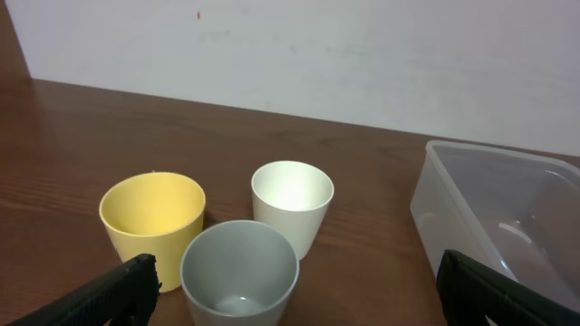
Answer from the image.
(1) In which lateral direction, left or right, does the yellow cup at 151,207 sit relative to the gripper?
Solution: left
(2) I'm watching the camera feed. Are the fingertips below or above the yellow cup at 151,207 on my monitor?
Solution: below
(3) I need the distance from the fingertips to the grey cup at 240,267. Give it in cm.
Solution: 16.2 cm
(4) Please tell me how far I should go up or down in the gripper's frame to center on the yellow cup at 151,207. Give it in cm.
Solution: 8.3 cm down
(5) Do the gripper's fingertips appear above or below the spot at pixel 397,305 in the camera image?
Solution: above
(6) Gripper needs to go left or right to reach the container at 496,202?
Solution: right
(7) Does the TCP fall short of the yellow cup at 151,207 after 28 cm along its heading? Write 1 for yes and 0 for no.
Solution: 0
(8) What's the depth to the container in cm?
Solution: 38.3 cm
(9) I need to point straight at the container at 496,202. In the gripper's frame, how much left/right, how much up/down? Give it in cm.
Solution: 26.7 cm right / 14.2 cm down
